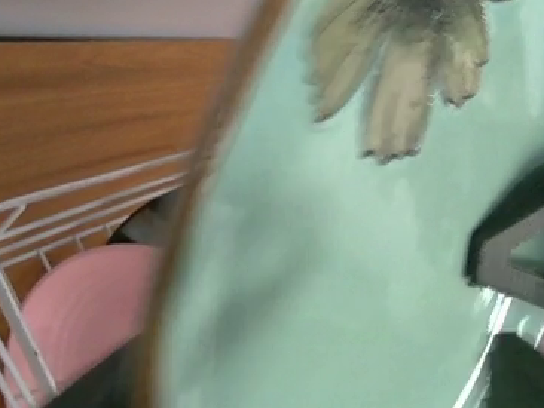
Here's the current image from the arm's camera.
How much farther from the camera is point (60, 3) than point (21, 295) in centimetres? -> 8.0 centimeters.
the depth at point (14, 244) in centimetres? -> 41.7 centimeters.
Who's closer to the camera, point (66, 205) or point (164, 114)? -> Point (66, 205).
